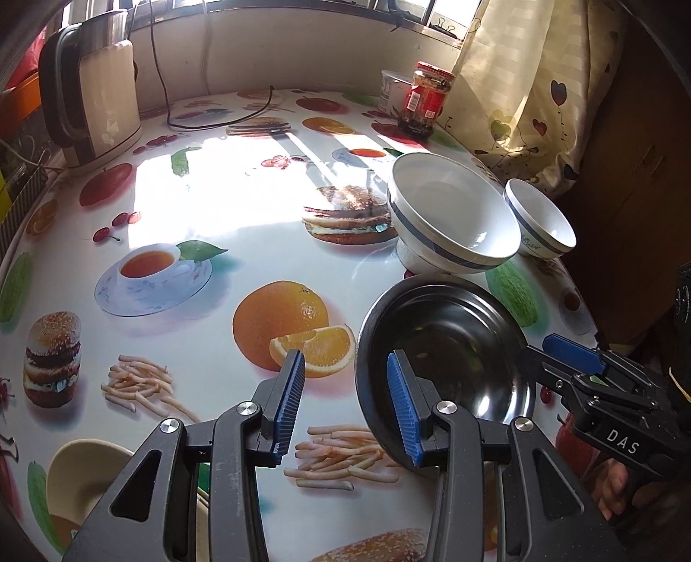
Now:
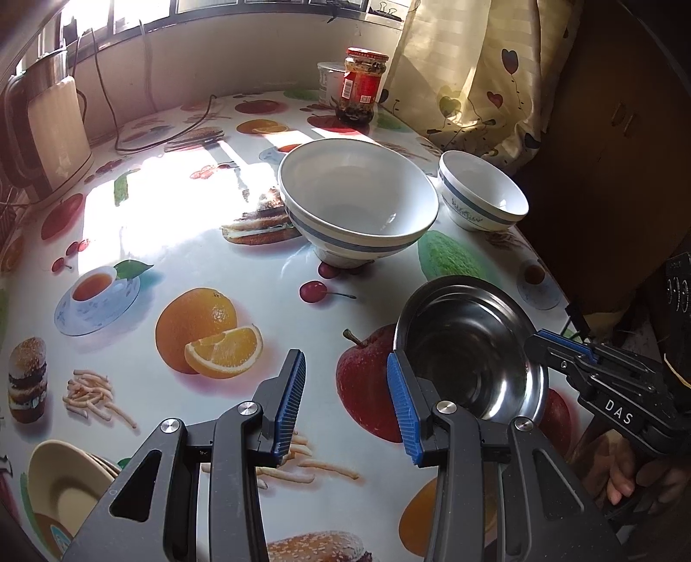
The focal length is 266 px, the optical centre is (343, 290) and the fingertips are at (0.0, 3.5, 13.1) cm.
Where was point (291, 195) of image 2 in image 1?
[406, 199]
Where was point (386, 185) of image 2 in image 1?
[470, 205]
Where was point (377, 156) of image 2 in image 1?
[465, 177]
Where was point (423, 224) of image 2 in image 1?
[512, 248]
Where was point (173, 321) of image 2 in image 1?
[256, 313]
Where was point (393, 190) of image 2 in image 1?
[477, 211]
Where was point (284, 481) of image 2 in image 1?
[371, 482]
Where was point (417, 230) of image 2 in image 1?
[510, 253]
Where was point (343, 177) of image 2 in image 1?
[432, 191]
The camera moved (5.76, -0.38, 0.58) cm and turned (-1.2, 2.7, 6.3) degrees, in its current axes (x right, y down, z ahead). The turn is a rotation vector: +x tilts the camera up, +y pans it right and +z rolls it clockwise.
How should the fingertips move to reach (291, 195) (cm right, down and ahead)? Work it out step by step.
Same point in image 1: (406, 199)
Lens distortion: small
Corrected for the turn = (406, 199) rotated by (1.2, -2.7, -6.3) degrees = (383, 188)
Parallax in x = 383 - 291 = 92 px
Pixels from centre = 383 - 343 = 40 px
Depth = (focal length * move right - pixels from centre * move ahead) / parallax = (266 * 5.76 - 40 * 0.58) / 92 = (1532.16 - 23.2) / 92 = 1508.96 / 92 = 16.4 cm
Right of the camera ≈ -3.4 cm
Down from the camera ≈ -6.2 cm
From the fingertips = (right, down, depth) - fingertips = (-3.4, -6.2, 16.4) - (0.0, 3.5, 13.1) = (-3.4, -9.7, 3.3) cm
Between the fingers? no
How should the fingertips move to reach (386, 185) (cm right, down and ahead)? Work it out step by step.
Same point in image 1: (470, 205)
Lens distortion: too large to triangulate
Estimated depth ≈ 20.4 cm
Right of the camera ≈ 3.5 cm
Down from the camera ≈ -8.6 cm
From the fingertips = (right, down, depth) - fingertips = (3.5, -8.6, 20.4) - (0.0, 3.5, 13.1) = (3.5, -12.1, 7.3) cm
Between the fingers? no
